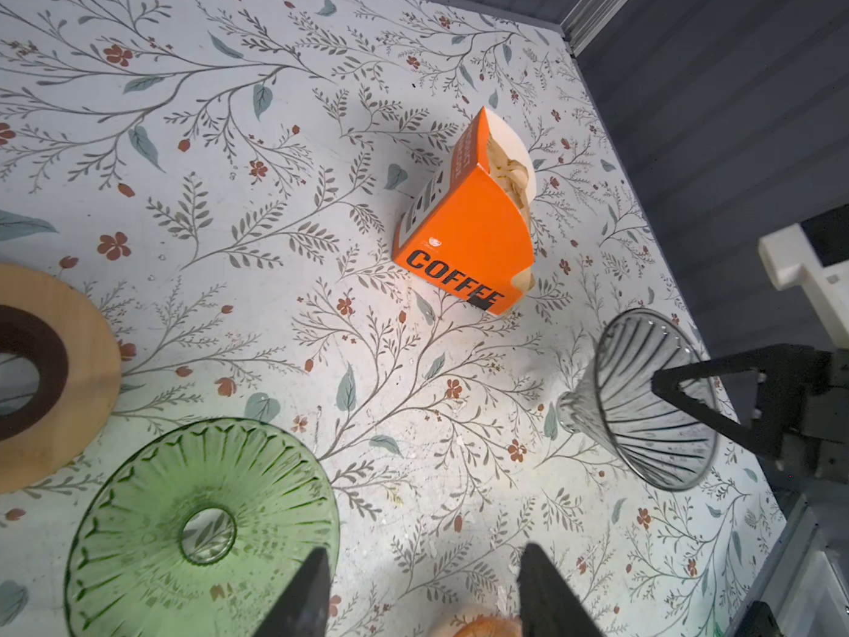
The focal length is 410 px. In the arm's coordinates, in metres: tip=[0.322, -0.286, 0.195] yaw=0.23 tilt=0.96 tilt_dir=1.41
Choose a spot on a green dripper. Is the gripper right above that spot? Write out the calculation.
Green dripper: pixel (199, 533)
Spot straight below the gripper: (270, 542)
Offset right in the image: about -0.038 m
Offset up in the image: about 0.005 m
Image right, in the arm's axes = (cos(yaw), sin(yaw)) = (cos(0.23), sin(0.23)) = (0.974, 0.228)
Image up, in the arm's axes = (-sin(yaw), cos(yaw)) = (-0.228, 0.974)
Move = offset right * image right + offset up * image up = -0.038 * (0.974, 0.228) + 0.005 * (-0.228, 0.974) = (-0.038, -0.004) m
New position = tip + move = (0.322, -0.286) + (-0.038, -0.004) = (0.284, -0.290) m
Length of the move = sqrt((-0.038)^2 + (-0.004)^2) = 0.038 m
Lined up (within 0.02 m)? 0.038 >= 0.02, so no
